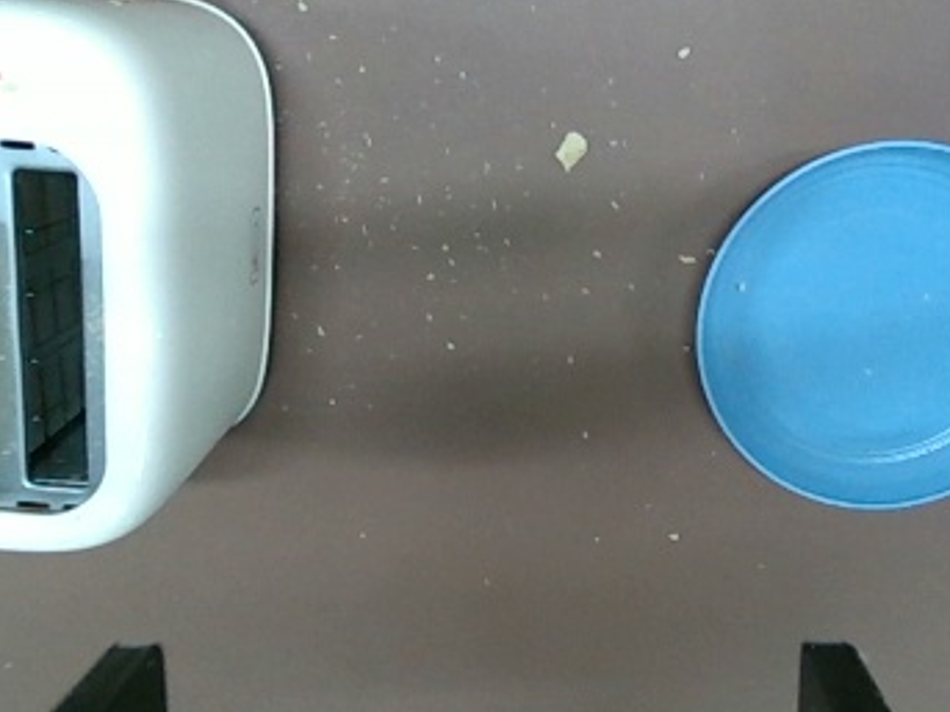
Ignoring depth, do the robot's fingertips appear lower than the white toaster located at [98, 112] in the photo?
Yes.

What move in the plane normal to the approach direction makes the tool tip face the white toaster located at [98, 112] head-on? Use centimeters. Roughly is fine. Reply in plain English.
Adjust 16 cm to the left and 10 cm up.

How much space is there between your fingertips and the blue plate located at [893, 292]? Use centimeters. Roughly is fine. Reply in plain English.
Close to 44 cm.

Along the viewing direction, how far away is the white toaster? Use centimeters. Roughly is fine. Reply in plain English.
It's about 39 cm away.

